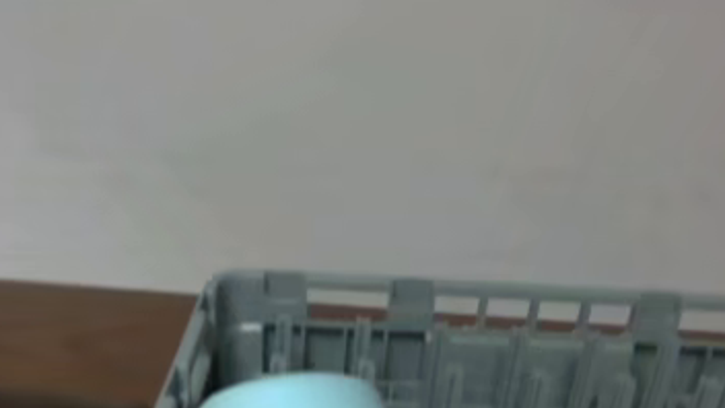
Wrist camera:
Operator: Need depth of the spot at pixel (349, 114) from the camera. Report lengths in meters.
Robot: Roughly 0.612 m.
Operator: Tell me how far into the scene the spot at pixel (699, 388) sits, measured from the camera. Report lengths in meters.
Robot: Roughly 0.510 m.
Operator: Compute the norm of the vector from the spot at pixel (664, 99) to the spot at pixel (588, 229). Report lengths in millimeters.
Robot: Roughly 132 mm.
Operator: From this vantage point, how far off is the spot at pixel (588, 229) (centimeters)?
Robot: Roughly 64.1 cm.
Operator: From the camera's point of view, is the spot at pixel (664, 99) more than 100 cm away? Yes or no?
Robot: No.
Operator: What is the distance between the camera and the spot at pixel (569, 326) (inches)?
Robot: Roughly 20.8 in.
